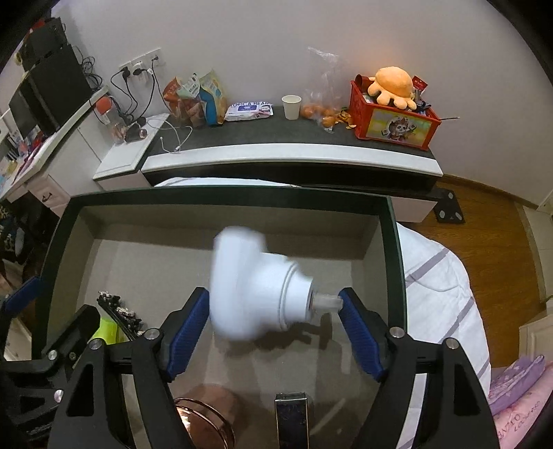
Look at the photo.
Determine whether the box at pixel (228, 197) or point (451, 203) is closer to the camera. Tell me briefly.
The box at pixel (228, 197), by the look of it.
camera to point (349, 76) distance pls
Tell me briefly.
That's 62.2 cm.
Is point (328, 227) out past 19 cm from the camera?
nope
